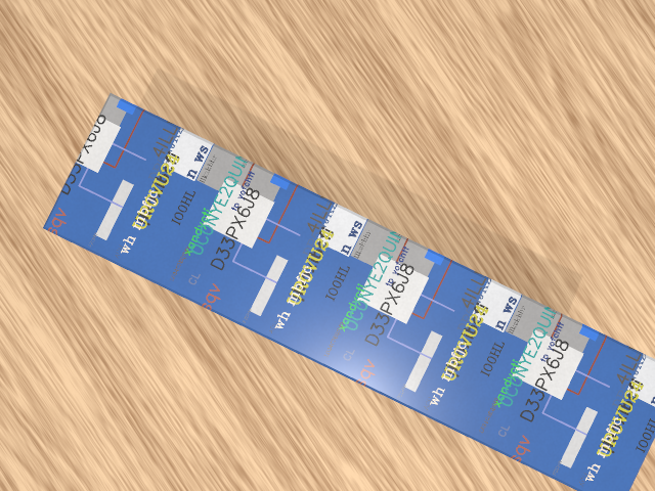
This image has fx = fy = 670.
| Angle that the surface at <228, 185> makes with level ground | 0 degrees |
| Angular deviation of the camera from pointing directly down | 1 degree |
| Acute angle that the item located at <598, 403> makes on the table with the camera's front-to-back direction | 68 degrees |
